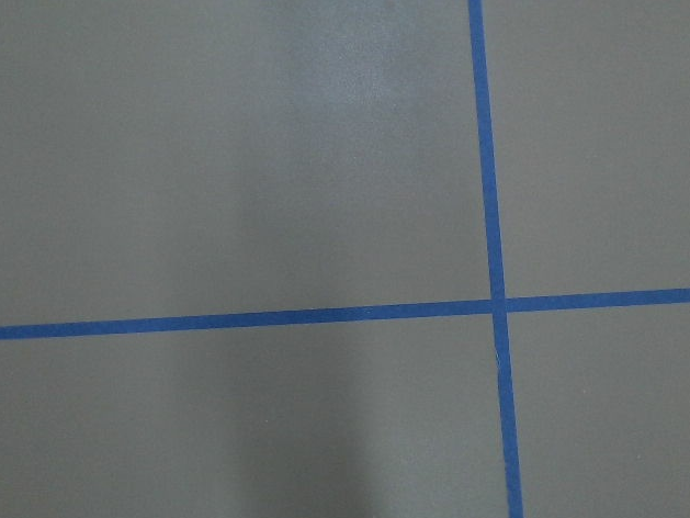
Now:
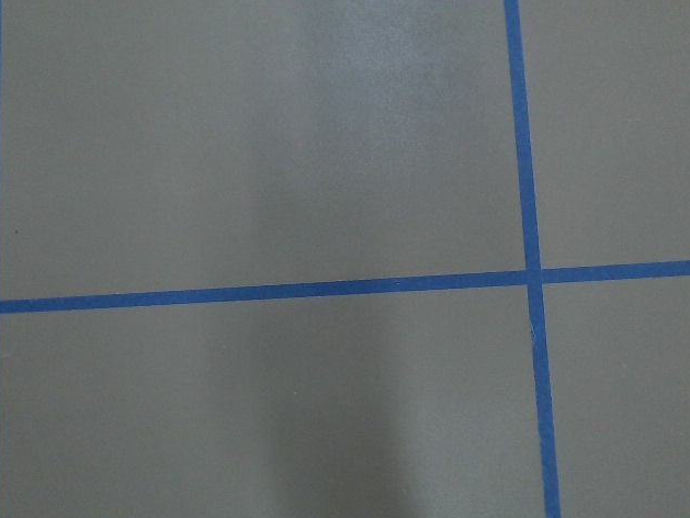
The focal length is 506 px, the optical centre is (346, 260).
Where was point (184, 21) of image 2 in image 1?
[160, 51]
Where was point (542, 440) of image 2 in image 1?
[507, 464]
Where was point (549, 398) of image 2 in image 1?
[513, 424]
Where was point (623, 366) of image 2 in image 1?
[583, 391]
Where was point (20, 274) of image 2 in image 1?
out of view
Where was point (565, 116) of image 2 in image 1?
[528, 152]
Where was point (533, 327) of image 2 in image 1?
[498, 354]
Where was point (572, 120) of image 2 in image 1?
[534, 155]
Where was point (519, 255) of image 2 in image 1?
[485, 284]
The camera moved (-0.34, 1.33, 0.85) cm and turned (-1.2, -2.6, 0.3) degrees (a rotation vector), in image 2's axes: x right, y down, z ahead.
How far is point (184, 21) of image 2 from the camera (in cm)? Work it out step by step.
Same point in image 1: (160, 51)
Lens distortion: small
Without the rotation = (160, 51) rotated by (1.2, 2.6, -0.3) degrees = (183, 43)
Shift in y = 43 - 21 = 22 px
Pixels from centre = 43 - 260 = -217 px
Depth = (focal length · move down - pixels from centre · move ahead) / shift = (506 · 1.33 - (-217) · 0.85) / 22 = (672.98 - (-184.45)) / 22 = 857.43 / 22 = 39.0 cm
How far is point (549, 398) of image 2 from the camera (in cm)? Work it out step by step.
Same point in image 1: (513, 424)
Lens distortion: small
Without the rotation = (513, 424) rotated by (1.2, 2.6, -0.3) degrees = (539, 414)
Shift in y = 414 - 398 = 16 px
Pixels from centre = 414 - 260 = 154 px
Depth = (focal length · move down - pixels from centre · move ahead) / shift = (506 · 1.33 - 154 · 0.85) / 16 = (672.98 - 130.9) / 16 = 542.08 / 16 = 33.9 cm
